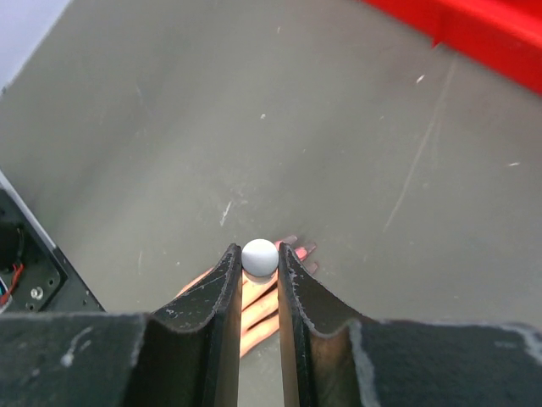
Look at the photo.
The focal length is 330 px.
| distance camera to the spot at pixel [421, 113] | 309 mm |
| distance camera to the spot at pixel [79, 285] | 395 mm |
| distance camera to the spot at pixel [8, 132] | 498 mm |
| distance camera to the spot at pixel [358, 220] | 308 mm |
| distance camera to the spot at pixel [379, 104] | 323 mm |
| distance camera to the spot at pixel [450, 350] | 32 mm |
